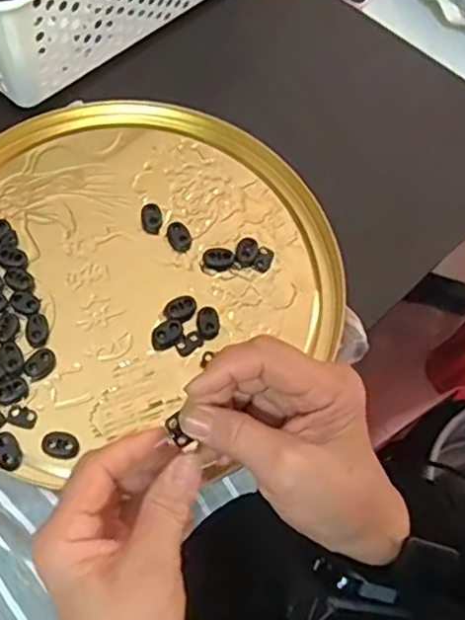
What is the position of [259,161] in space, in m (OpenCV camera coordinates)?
(0.019, -0.114, 0.488)

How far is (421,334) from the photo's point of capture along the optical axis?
1355 millimetres

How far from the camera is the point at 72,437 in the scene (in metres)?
0.382

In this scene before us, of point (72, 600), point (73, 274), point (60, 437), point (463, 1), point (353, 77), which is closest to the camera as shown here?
point (72, 600)

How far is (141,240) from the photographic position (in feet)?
1.472

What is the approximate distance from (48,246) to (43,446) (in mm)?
144

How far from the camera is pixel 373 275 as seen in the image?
78.2 centimetres

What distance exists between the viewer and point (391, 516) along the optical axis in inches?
12.54

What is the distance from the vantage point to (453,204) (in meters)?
0.671

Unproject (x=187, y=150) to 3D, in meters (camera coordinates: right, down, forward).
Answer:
(-0.037, -0.124, 0.487)

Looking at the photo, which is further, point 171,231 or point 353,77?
point 353,77

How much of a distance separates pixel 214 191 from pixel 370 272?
0.356m

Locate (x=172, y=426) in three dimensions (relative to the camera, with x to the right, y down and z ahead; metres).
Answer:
(-0.031, 0.059, 0.320)

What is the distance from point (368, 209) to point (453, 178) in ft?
0.376

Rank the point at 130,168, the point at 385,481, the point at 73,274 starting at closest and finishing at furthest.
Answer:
the point at 385,481
the point at 73,274
the point at 130,168

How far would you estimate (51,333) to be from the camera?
41.1cm

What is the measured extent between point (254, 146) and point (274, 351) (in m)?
0.234

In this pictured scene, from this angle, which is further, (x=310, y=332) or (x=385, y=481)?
(x=310, y=332)

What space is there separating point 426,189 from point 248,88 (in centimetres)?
22.8

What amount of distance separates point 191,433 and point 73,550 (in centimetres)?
7.9

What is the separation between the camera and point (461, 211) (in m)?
0.669

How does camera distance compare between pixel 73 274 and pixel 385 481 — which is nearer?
pixel 385 481

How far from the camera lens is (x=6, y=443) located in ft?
1.235
